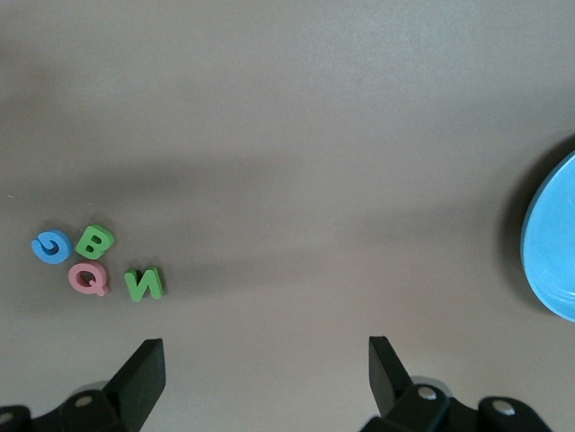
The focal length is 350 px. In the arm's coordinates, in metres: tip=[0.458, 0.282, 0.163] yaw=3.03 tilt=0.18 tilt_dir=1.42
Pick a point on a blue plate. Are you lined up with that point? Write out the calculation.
Blue plate: pixel (548, 236)
Going straight down, the gripper lands at: (277, 229)
Error right in the image: about 0.259 m
Error up in the image: about -0.009 m
Image right, in the arm's axes = (cos(yaw), sin(yaw)) = (cos(3.03), sin(3.03)) = (-0.994, 0.111)
Image up, in the arm's axes = (-sin(yaw), cos(yaw)) = (-0.111, -0.994)
Move = error right * image right + error up * image up = 0.259 * (-0.994, 0.111) + (-0.009) * (-0.111, -0.994) = (-0.256, 0.038) m
New position = tip + move = (0.458, 0.282) + (-0.256, 0.038) = (0.202, 0.320) m
Distance to move = sqrt((-0.256)^2 + 0.038^2) = 0.259 m
Lined up (within 0.02 m)? 0.259 >= 0.02, so no
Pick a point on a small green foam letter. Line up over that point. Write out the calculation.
Small green foam letter: pixel (150, 281)
Going straight down, the gripper lands at: (277, 229)
Error right in the image: about -0.121 m
Error up in the image: about -0.048 m
Image right, in the arm's axes = (cos(yaw), sin(yaw)) = (cos(3.03), sin(3.03)) = (-0.994, 0.111)
Image up, in the arm's axes = (-sin(yaw), cos(yaw)) = (-0.111, -0.994)
Move = error right * image right + error up * image up = -0.121 * (-0.994, 0.111) + (-0.048) * (-0.111, -0.994) = (0.126, 0.034) m
New position = tip + move = (0.458, 0.282) + (0.126, 0.034) = (0.584, 0.316) m
Distance to move = sqrt(0.126^2 + 0.034^2) = 0.131 m
Already lined up (within 0.02 m)? 0.131 >= 0.02, so no
